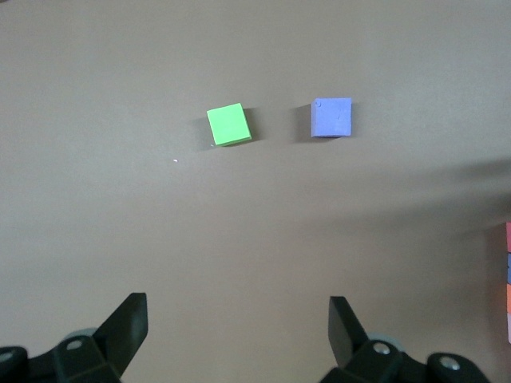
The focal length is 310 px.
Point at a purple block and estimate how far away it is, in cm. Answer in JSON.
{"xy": [330, 113], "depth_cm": 51.7}
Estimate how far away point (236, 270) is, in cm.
61.7
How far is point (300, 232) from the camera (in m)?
0.605
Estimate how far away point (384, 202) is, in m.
0.593
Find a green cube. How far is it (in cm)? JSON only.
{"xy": [227, 121], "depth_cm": 52.4}
